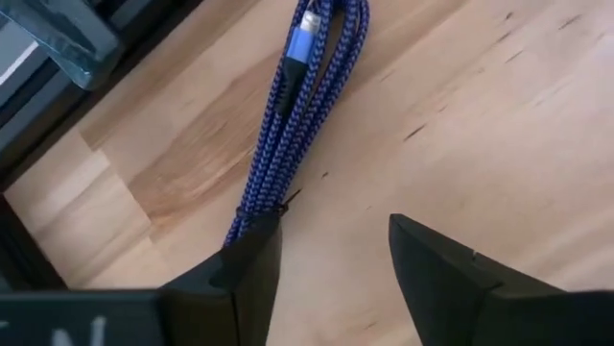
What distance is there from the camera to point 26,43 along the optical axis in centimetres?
12.0

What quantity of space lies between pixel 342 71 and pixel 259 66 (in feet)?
0.119

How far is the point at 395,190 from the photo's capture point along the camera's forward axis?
0.124 metres

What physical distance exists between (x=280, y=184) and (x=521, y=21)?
0.345ft

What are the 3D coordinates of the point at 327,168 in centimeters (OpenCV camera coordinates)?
(0.7, -0.3, 12.8)

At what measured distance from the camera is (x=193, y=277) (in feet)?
0.204

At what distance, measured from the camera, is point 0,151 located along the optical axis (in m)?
0.140

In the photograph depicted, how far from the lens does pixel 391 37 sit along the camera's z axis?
118 mm

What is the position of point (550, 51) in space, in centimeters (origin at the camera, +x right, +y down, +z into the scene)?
(8.5, -4.4, 10.9)

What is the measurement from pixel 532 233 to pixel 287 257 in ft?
0.319

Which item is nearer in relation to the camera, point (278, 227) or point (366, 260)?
point (278, 227)

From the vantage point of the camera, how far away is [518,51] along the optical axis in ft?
0.363

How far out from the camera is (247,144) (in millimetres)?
133

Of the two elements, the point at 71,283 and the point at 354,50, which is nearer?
the point at 354,50

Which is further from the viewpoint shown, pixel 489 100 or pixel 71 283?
pixel 71 283

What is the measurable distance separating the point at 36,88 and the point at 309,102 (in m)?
0.115

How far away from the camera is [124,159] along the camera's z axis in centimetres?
14.5
